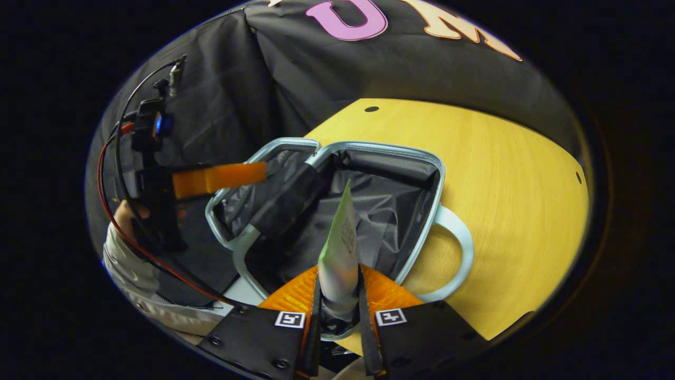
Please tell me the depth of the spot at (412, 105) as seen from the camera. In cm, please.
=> Around 52.8 centimetres
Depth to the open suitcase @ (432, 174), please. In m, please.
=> Around 0.224 metres
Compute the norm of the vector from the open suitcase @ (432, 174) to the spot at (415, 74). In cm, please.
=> Around 51.9 centimetres
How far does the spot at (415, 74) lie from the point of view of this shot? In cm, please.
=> Around 41.6 centimetres
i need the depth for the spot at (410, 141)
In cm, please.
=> Around 41.1 centimetres
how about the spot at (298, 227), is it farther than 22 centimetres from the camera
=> Yes
